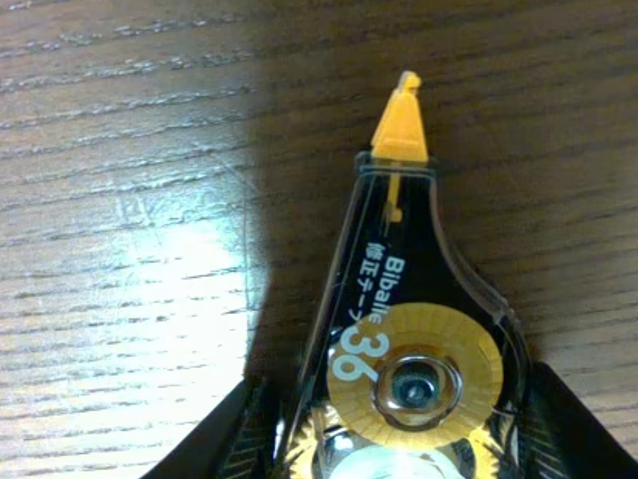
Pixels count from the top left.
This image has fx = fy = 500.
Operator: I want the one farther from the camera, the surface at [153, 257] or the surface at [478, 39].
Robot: surface at [153, 257]
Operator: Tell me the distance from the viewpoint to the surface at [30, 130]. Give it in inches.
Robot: 3.3
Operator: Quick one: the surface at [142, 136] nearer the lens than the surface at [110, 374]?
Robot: Yes
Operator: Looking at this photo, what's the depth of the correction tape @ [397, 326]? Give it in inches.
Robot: 2.9
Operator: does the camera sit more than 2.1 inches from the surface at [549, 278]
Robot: Yes
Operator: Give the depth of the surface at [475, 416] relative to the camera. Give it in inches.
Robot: 3.1
